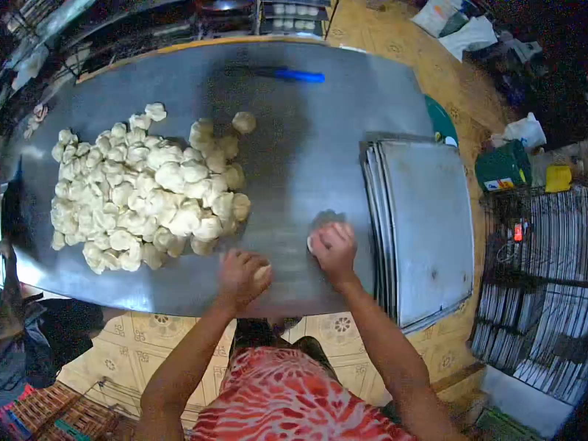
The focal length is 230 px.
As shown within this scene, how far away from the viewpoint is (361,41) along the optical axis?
146.9 cm

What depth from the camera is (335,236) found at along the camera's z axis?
469 mm

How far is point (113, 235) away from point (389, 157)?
2.179 feet

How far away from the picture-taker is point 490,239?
1.439 meters

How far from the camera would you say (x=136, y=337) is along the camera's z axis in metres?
1.123

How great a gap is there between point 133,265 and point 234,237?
0.260 meters

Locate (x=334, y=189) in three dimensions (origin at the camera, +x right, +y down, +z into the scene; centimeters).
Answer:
(10.6, -8.1, 58.6)

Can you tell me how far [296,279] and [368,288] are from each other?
0.678 ft

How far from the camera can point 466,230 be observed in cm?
51.5

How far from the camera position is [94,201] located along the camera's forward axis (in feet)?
1.202

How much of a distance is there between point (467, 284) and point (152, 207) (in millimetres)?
873

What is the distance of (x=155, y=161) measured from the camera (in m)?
0.402

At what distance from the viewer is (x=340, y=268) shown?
470 mm

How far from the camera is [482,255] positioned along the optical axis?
1.445 metres

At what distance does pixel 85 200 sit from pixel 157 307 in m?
0.320

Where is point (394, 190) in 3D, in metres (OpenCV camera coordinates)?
(0.230, -0.067, 0.476)

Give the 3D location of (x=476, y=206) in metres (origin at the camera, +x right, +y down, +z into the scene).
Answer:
(1.648, -0.126, 1.540)
